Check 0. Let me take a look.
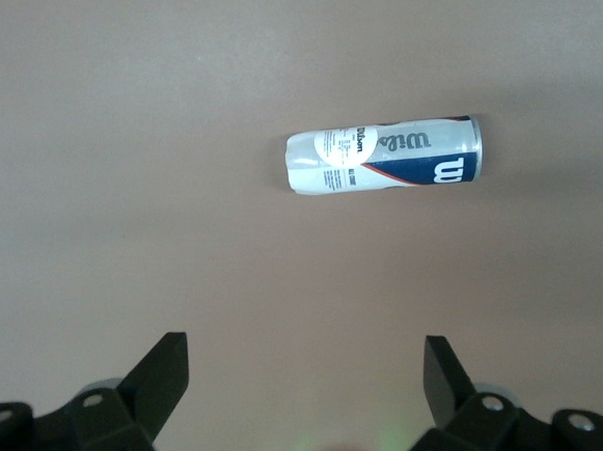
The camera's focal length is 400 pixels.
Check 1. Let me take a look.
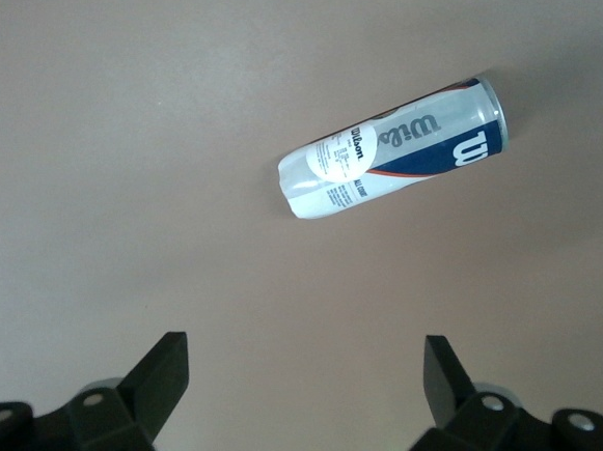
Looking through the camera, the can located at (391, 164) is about 0.37 m away.
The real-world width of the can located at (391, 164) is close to 0.07 m.
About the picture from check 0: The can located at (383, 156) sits 0.43 m from the camera.
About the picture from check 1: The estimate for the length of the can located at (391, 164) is 0.21 m.
